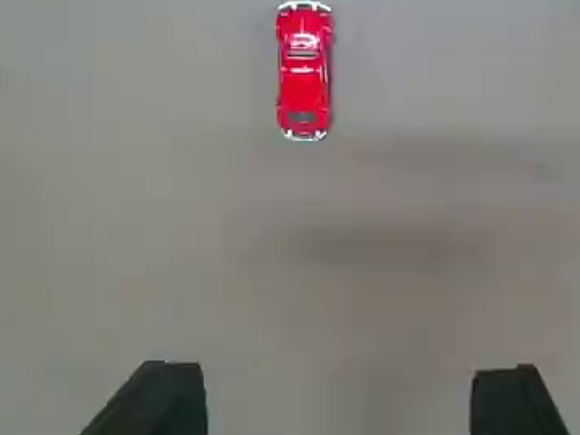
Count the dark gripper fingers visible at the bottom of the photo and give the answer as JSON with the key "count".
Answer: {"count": 2}
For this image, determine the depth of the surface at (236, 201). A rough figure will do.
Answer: 58 centimetres
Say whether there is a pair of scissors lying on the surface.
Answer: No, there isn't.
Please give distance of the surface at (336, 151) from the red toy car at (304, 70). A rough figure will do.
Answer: 8 centimetres
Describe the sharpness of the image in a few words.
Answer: Somewhat soft and low-resolution
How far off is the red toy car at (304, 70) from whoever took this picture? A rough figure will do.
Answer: 51 centimetres
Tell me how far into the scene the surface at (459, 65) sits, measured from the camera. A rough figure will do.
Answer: 52 centimetres
